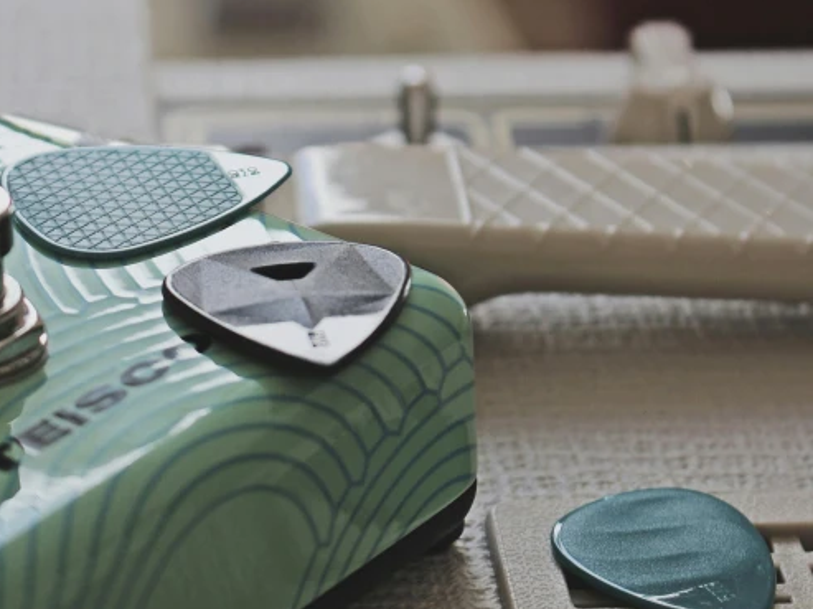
[request] The textured guitar pick at (132,195) and point (188,448): which one is nearer to the camera?
[reply] point (188,448)
[request] Can you tell how far the black guitar pick at (294,297) is from the camera? [centimetres] Digits only.
[reply] 24.4
[request] depth of point (324,179)
[centimetres] Digits only.
[reply] 30.8
